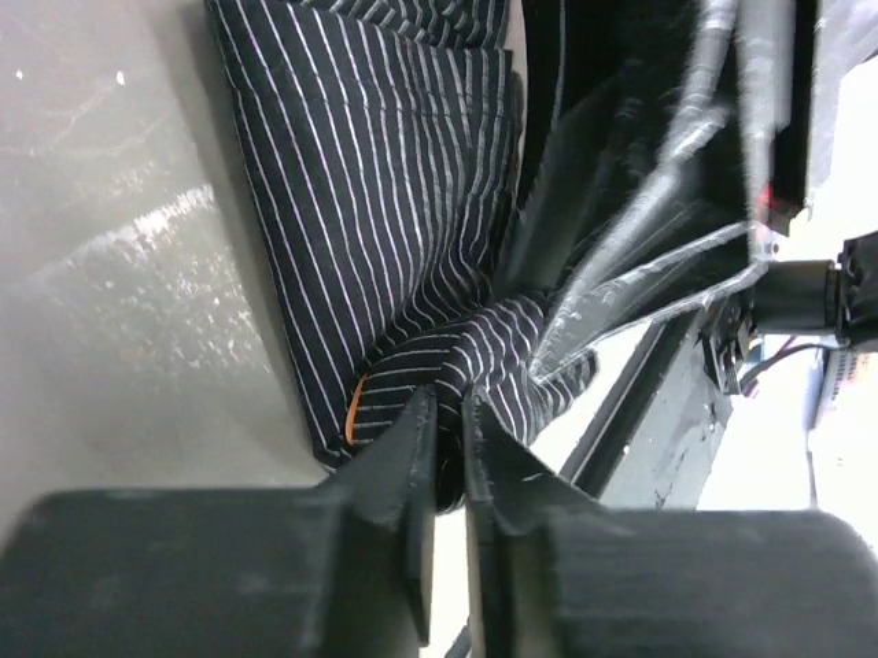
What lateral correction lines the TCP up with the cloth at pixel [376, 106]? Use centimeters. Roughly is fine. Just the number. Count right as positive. -2
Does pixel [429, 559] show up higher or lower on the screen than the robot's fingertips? lower
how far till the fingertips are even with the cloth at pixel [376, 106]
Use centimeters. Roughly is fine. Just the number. 5
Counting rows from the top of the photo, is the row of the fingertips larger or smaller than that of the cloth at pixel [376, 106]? larger
